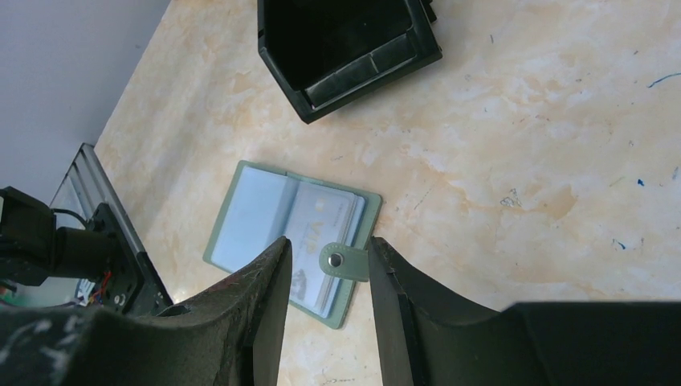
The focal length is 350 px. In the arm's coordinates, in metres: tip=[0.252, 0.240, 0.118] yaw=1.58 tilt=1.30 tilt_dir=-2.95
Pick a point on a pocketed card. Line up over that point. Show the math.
Pocketed card: pixel (322, 209)
Where the gripper would land: (420, 274)
Offset right in the picture ≈ -0.072 m
Offset up in the picture ≈ 0.056 m
Picture right, in the arm's axes = (cos(yaw), sin(yaw)) = (cos(1.58), sin(1.58)) = (-0.009, 1.000)
Picture up, in the arm's axes = (-sin(yaw), cos(yaw)) = (-1.000, -0.009)
Move = offset right * picture right + offset up * picture up = -0.072 * (-0.009, 1.000) + 0.056 * (-1.000, -0.009) = (-0.055, -0.073) m
New position = tip + move = (0.252, 0.240) + (-0.055, -0.073) = (0.197, 0.167) m
Length of the move = sqrt((-0.055)^2 + (-0.073)^2) = 0.091 m
Lined up before moving (within 0.02 m)? 0.091 >= 0.02, so no
